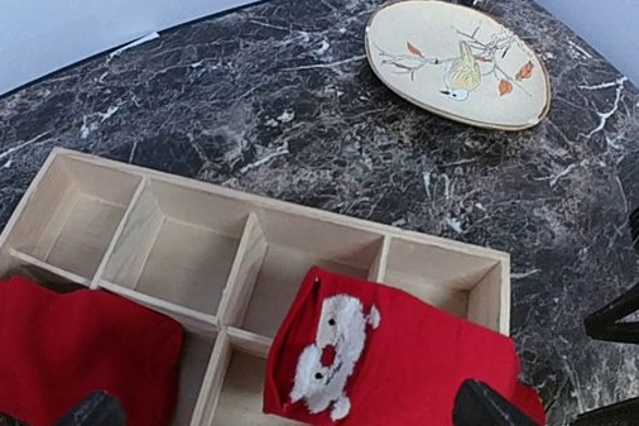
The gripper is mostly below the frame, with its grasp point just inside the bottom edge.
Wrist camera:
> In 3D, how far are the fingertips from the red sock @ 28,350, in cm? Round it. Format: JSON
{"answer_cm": 16}
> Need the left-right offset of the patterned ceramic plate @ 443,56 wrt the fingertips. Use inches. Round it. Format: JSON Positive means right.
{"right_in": 6}
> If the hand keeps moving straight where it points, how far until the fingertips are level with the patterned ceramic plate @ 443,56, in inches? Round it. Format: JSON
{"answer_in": 14}
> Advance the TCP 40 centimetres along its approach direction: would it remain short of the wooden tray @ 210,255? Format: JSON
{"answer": false}
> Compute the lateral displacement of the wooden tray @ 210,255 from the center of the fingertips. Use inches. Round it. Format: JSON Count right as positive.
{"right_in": -2}
